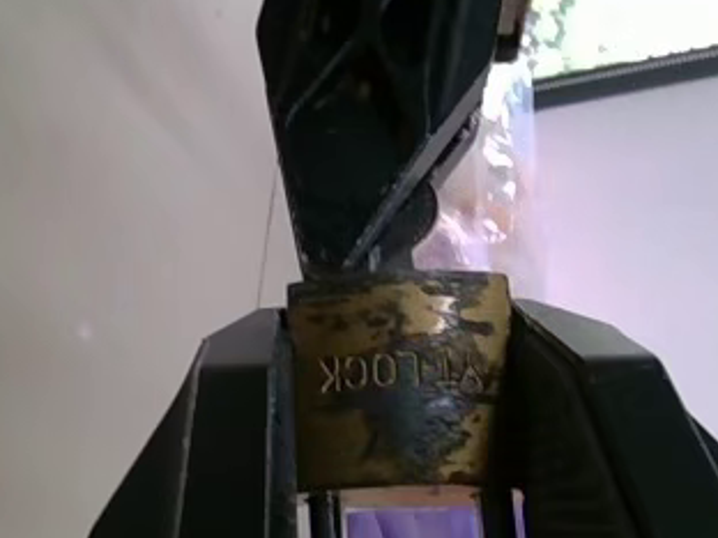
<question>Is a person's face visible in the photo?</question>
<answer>No, no face is visible</answer>
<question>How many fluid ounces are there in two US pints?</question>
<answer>32 fluid ounces</answer>
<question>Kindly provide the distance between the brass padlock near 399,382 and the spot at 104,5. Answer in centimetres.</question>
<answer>Between the brass padlock near 399,382 and the spot at 104,5, the distance is 25.2 cm.</answer>
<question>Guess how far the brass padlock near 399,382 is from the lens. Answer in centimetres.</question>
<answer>The brass padlock near 399,382 is at a depth of 9.1 cm.</answer>
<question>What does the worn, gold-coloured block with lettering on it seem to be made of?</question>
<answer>Metal</answer>
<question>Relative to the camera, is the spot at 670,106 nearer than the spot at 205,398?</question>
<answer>no</answer>
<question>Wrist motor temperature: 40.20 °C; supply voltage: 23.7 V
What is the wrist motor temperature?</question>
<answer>The wrist motor temperature is 40.20 °C.</answer>
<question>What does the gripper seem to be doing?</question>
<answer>Gripping a padlock</answer>
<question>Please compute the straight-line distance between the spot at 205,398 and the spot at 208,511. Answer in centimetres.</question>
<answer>The distance separating the spot at 205,398 and the spot at 208,511 is roughly 1.3 cm.</answer>
